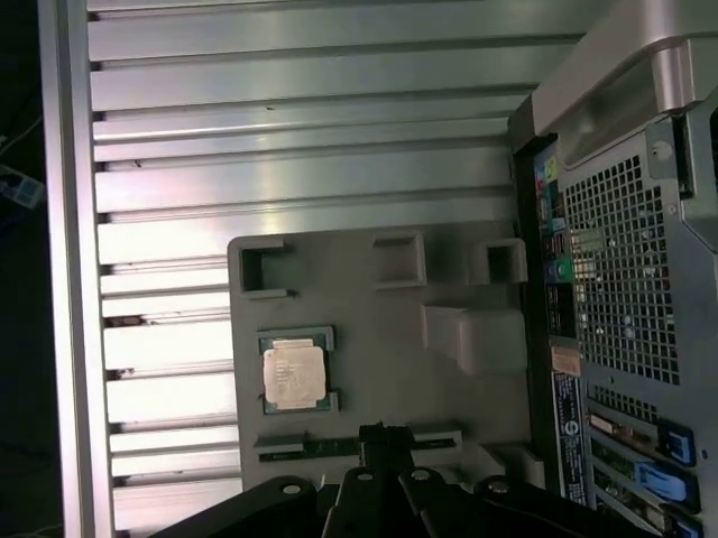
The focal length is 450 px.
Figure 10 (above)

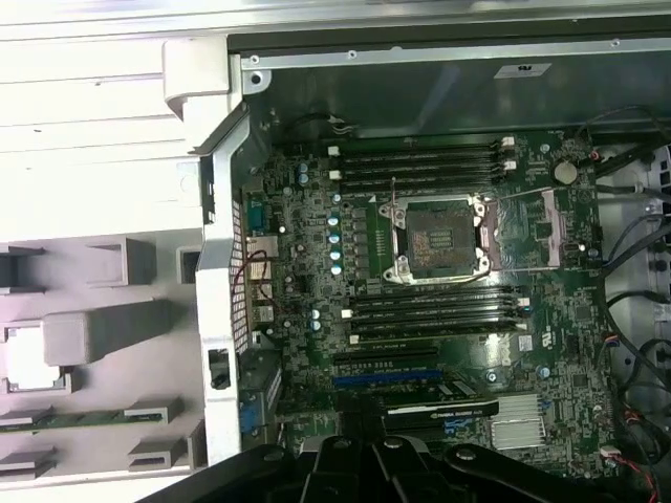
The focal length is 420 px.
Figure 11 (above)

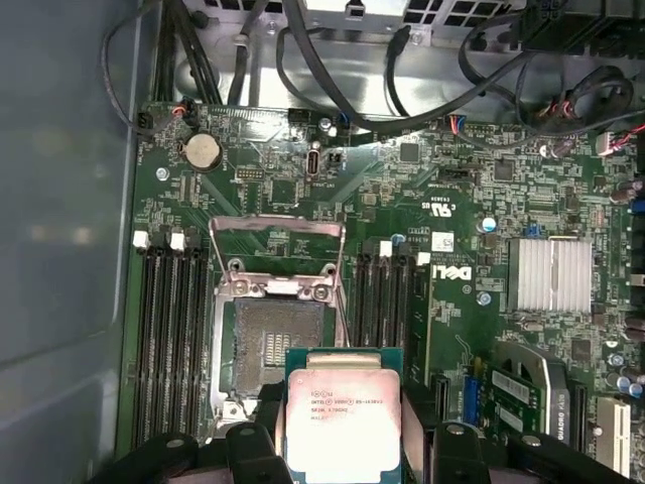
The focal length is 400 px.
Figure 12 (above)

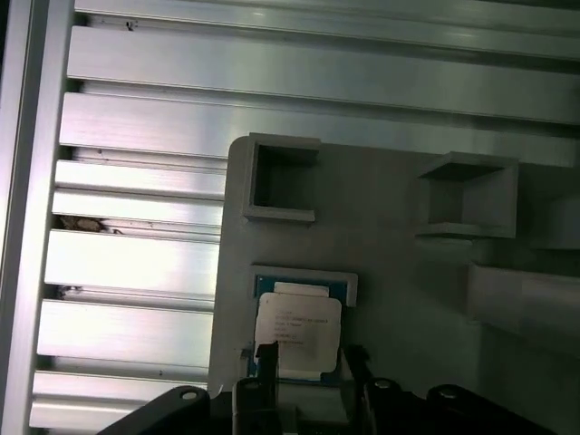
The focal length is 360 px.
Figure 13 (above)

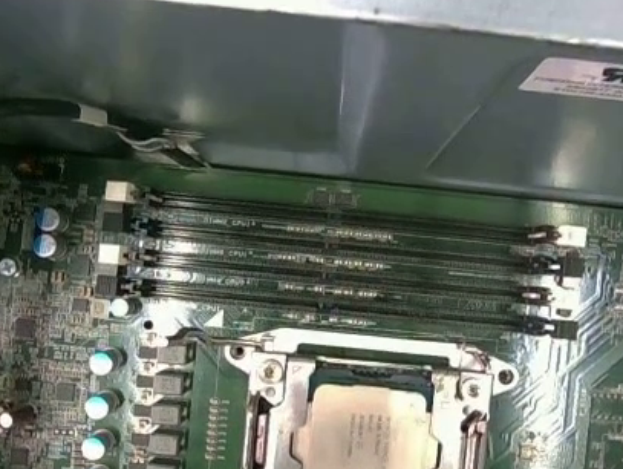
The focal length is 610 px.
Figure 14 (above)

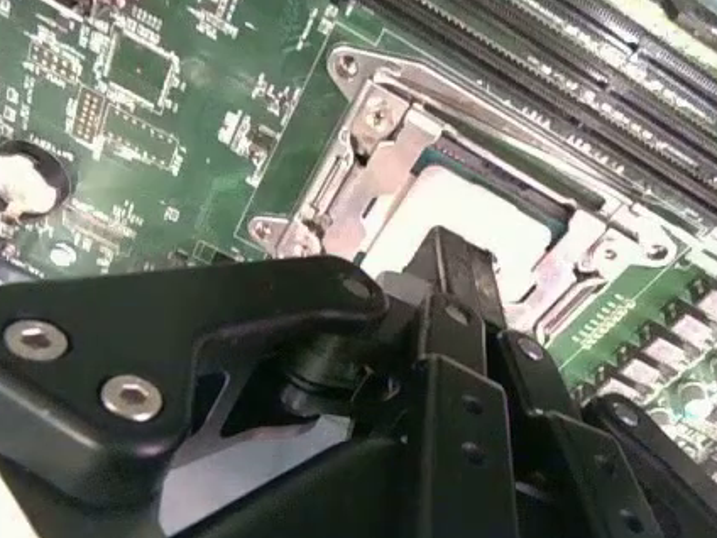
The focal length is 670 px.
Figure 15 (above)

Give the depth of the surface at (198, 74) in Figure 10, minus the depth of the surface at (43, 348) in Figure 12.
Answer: 0.175 meters
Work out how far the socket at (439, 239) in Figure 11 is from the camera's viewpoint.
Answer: 0.358 meters
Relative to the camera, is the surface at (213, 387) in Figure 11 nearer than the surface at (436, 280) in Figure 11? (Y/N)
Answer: Y
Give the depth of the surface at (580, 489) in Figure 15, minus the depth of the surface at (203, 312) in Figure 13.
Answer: -0.120 meters
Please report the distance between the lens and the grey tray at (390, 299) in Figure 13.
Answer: 0.199 meters
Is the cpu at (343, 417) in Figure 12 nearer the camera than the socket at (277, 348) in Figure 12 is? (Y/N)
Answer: Y
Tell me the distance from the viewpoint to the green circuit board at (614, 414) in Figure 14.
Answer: 0.207 meters
